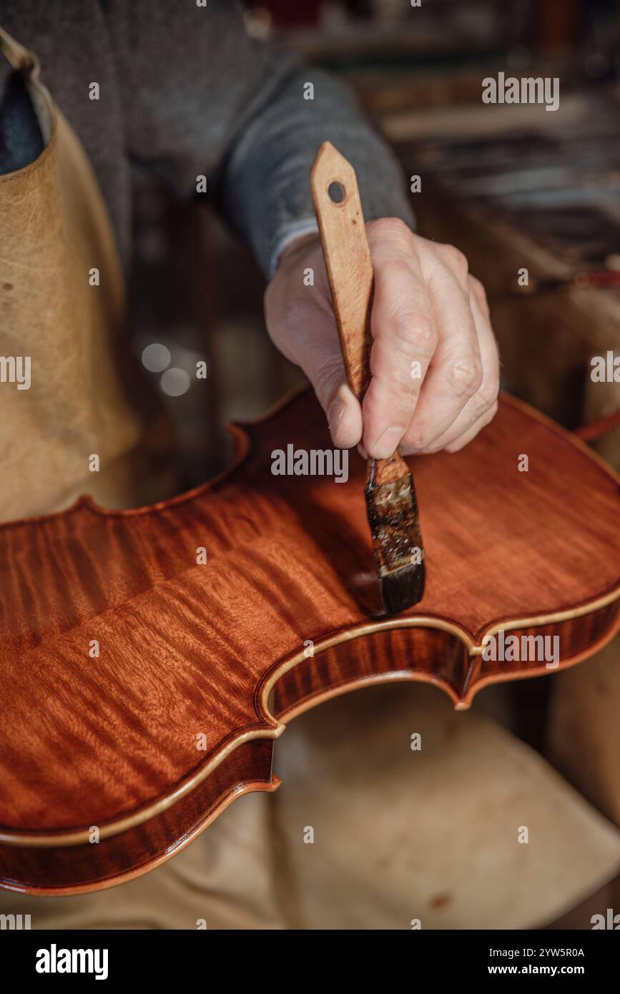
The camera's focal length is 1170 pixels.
The span of the paintbrush at [354, 348] along its longest direction is 18.5 centimeters.
The camera is separated from the paintbrush at [354, 348] by 46.1 centimeters.
